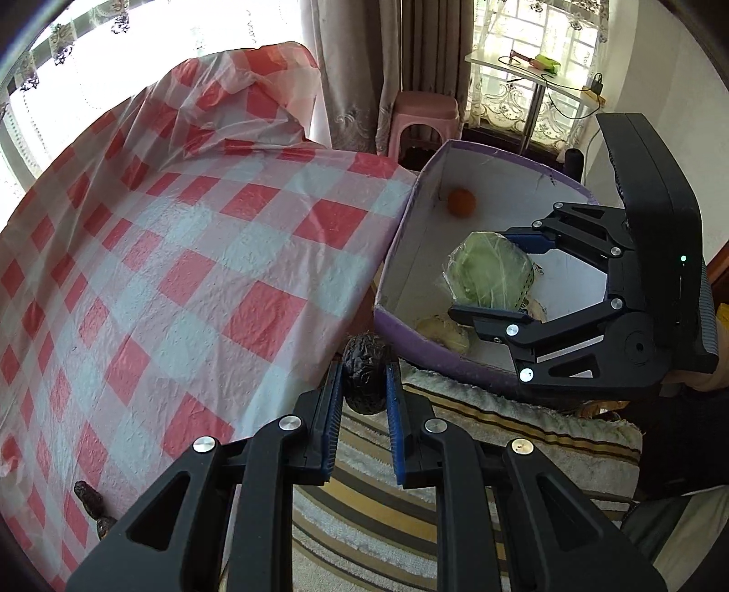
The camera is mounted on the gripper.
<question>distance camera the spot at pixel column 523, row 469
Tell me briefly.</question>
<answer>About 5.5 centimeters from the camera.</answer>
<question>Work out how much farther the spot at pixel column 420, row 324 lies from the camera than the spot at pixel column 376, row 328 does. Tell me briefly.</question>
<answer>6.8 centimeters behind.</answer>
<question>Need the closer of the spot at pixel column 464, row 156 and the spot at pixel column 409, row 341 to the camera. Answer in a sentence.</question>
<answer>The spot at pixel column 409, row 341 is closest.</answer>
